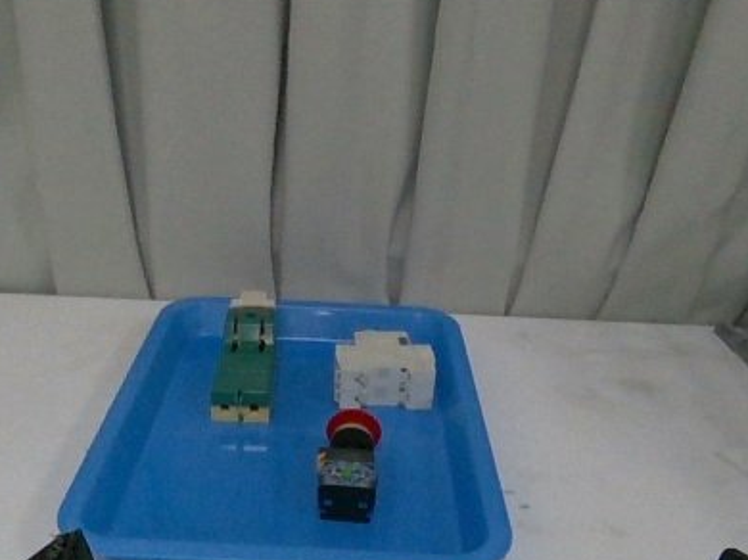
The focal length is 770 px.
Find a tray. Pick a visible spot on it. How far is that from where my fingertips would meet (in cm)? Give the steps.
Where the fingertips would meet: pixel (386, 543), depth ≈ 10.2 cm
Tray: pixel (167, 514), depth ≈ 48.9 cm
Forward = object depth − fingertip depth = 48.9 − 10.2 = 38.7 cm
Right of the fingertips ≈ -10.6 cm
Down from the fingertips ≈ 6.4 cm
Straight-line distance = √(forward² + right² + down²) = √(38.7² + (-10.6)² + 6.4²) = 40.6 cm
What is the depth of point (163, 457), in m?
0.54
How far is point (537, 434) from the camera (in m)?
0.58
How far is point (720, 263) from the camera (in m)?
0.70
